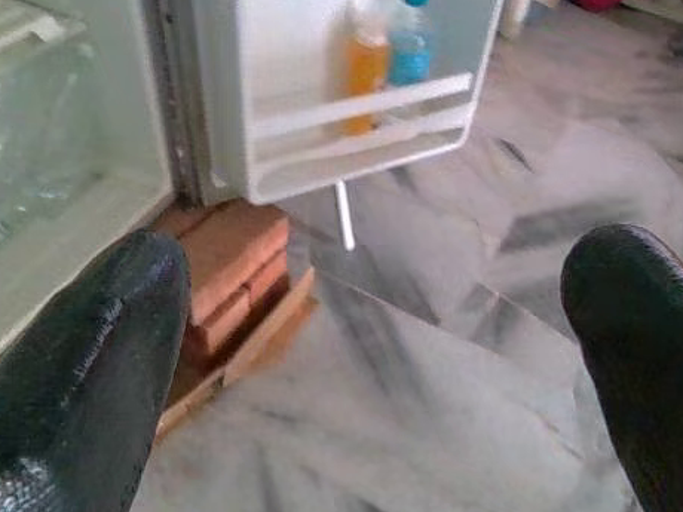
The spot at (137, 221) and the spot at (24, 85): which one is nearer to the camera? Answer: Comparing the spot at (137, 221) with the spot at (24, 85), the nearer to the camera is the spot at (24, 85).
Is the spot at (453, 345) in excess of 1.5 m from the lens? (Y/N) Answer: N
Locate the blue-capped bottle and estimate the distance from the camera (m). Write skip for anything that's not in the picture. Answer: (409, 37), 0.719 m
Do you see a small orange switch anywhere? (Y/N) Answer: N
